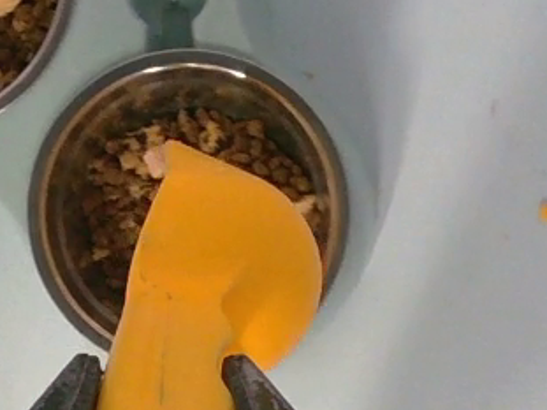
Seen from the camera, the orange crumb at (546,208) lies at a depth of 36.6 centimeters.
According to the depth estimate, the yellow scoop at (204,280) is 16.5 centimeters from the camera.
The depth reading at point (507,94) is 36.7 centimeters.
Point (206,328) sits 14.2 centimeters from the camera.
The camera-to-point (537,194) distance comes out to 36.7 centimeters.
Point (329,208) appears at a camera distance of 31.6 centimeters.
